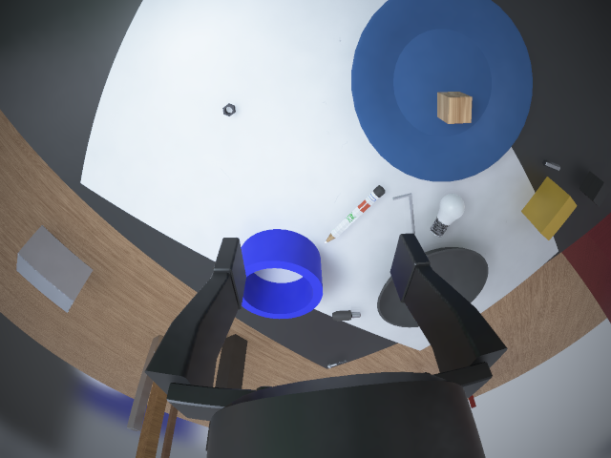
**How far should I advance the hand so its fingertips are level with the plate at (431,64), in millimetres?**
136 mm

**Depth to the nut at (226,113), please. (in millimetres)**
211 mm

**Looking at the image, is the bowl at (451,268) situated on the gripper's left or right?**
right

